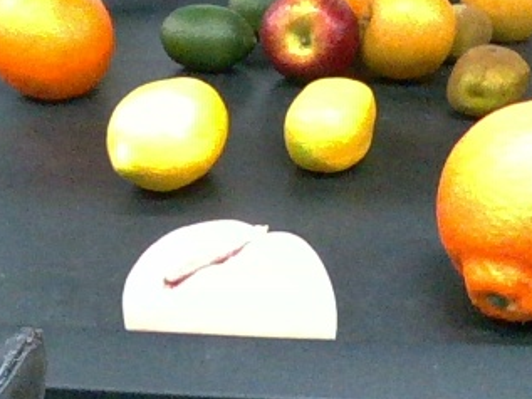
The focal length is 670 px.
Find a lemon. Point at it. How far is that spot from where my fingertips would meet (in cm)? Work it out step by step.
Where the fingertips would meet: pixel (310, 356), depth: about 10.0 cm
Lemon: pixel (166, 131), depth: about 38.8 cm
Ahead = object depth - fingertip depth = 38.8 - 10.0 = 28.8 cm
Right of the fingertips: about -6.1 cm
Down from the fingertips: about -6.6 cm
Total distance = sqrt(ahead^2 + right^2 + down^2) = sqrt(28.8^2 + (-6.1)^2 + (-6.6)^2) = 30.2 cm
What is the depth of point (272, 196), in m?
0.408
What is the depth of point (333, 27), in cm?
53.1
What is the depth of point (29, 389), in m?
0.093
